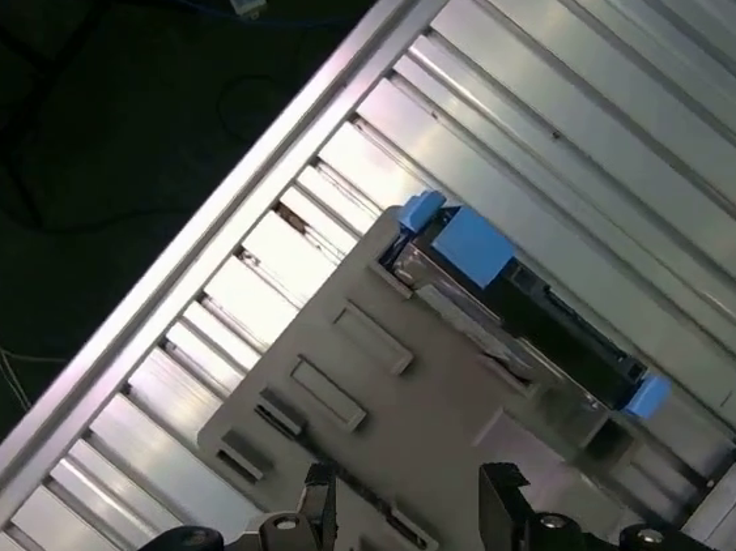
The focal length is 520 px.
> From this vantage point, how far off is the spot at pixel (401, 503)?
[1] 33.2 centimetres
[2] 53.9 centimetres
1
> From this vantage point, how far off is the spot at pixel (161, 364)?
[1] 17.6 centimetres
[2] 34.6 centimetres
2
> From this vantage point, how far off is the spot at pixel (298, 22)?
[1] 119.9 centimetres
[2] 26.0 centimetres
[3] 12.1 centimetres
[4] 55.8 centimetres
1
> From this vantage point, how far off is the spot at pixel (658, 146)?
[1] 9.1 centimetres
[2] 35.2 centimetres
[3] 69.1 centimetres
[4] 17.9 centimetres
2
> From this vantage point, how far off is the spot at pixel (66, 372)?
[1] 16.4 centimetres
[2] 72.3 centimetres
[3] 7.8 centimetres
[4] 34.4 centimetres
4
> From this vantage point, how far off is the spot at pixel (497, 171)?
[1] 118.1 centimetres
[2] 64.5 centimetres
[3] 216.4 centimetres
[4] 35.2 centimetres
4
